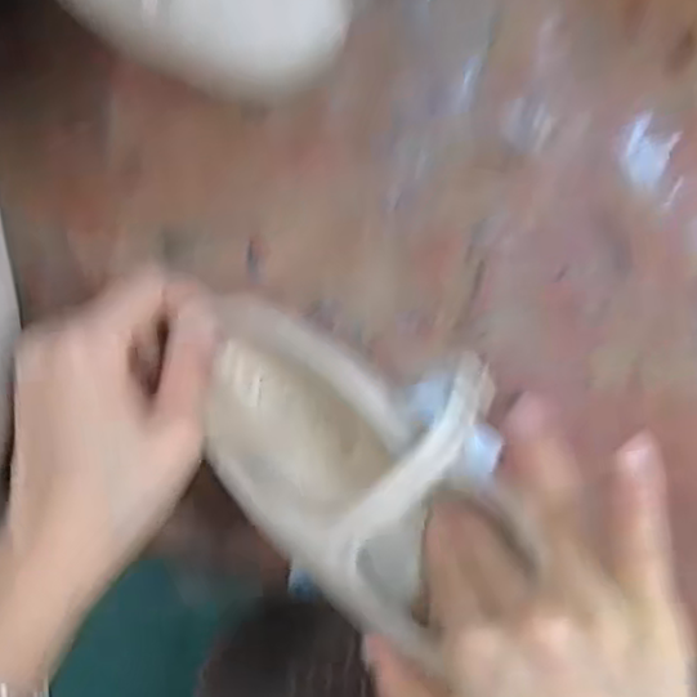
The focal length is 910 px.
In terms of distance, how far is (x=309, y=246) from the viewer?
15.75 inches

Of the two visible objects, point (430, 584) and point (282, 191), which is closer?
point (430, 584)

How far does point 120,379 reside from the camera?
0.333 meters

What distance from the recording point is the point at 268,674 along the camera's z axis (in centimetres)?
47.6

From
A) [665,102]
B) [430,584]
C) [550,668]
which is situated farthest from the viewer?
[665,102]

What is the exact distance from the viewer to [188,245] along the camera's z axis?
395 millimetres

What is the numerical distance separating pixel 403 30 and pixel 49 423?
0.722ft

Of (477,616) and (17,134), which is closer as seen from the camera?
(477,616)

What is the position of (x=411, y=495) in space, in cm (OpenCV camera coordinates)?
(2.3, 5.5, 34.0)

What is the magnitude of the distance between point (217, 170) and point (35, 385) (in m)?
0.128

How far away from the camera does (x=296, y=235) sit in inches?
15.77

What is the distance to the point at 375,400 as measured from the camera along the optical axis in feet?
1.152

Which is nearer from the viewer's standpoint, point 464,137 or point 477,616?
point 477,616

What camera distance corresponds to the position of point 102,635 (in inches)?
39.12

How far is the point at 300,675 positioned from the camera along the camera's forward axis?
466 millimetres

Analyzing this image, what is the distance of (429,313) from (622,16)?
0.453 ft

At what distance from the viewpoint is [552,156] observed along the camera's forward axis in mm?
401

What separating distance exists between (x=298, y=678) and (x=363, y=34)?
0.312 m

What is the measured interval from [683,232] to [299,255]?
157 mm

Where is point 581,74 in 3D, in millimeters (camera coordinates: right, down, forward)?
(92, -108, 401)

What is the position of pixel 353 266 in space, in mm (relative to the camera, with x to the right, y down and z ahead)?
(1, -34, 400)

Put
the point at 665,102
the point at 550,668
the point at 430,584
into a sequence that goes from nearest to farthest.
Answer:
1. the point at 550,668
2. the point at 430,584
3. the point at 665,102

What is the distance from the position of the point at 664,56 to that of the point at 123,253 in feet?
0.764
